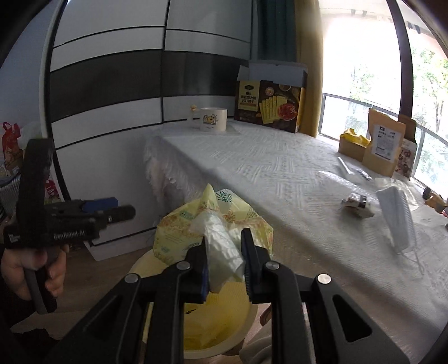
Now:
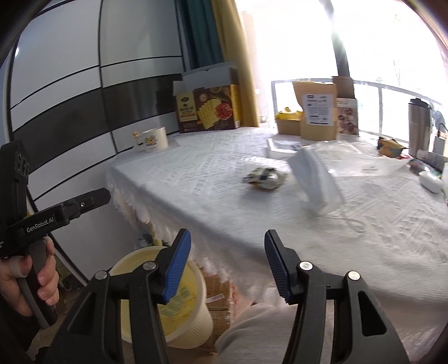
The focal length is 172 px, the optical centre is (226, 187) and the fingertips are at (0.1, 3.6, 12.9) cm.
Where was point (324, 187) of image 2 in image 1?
[408, 230]
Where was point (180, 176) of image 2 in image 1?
[257, 172]
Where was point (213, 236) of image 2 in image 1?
[320, 258]
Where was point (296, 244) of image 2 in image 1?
[389, 278]
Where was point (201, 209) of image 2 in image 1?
[302, 223]
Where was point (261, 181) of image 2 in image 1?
[359, 208]
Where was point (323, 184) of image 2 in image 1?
[408, 226]
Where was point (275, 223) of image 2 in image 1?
[373, 255]
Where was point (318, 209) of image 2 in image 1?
[402, 248]
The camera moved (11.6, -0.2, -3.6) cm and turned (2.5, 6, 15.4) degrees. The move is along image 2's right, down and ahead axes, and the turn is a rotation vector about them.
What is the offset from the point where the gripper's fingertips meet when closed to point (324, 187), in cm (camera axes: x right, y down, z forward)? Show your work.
Same point in image 1: (408, 230)
Lens distortion: too large to triangulate
Estimated depth ≈ 17.6 cm
Right of the camera ≈ 11.4 cm
Down from the camera ≈ 0.0 cm
From the fingertips = (right, down, depth) - fingertips = (11.4, 0.0, 17.6) - (0.1, 3.6, 12.9) = (11.3, -3.6, 4.7) cm
Between the fingers? no
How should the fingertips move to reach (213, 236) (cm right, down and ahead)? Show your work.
Same point in image 1: (320, 258)
Lens distortion: too large to triangulate
Estimated depth ≈ 19.5 cm
Right of the camera = (x - centre x) × depth / focal length = (213 - 226) × 19.5 / 172 = -1.5 cm
Down from the camera = (y - centre y) × depth / focal length = (236 - 187) × 19.5 / 172 = 5.6 cm
From the fingertips = (right, down, depth) - fingertips = (-1.5, 5.6, 19.5) - (0.1, 3.6, 12.9) = (-1.6, 2.0, 6.6) cm
Between the fingers? no
